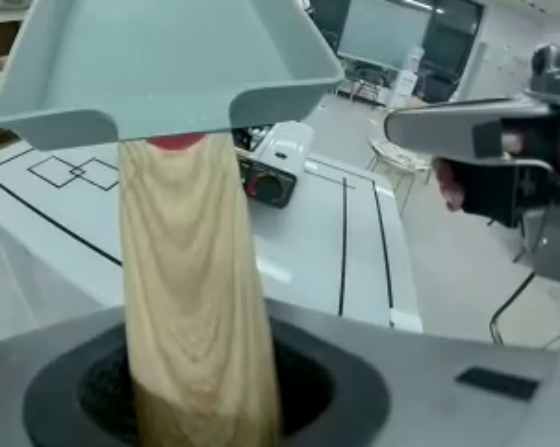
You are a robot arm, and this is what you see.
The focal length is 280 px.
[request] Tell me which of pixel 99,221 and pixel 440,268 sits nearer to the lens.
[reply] pixel 99,221
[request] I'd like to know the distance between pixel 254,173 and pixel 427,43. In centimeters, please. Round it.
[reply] 620 cm
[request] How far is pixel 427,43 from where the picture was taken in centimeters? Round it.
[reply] 478 cm
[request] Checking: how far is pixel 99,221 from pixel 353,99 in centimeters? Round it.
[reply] 579 cm
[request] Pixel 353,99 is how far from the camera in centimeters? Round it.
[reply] 532 cm
